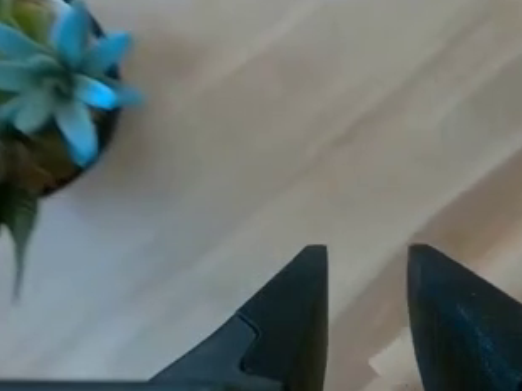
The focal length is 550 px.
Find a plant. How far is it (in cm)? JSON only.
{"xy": [59, 81], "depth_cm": 20.8}
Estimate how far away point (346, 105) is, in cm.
31.1
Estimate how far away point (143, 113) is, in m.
0.298
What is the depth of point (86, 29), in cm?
20.9
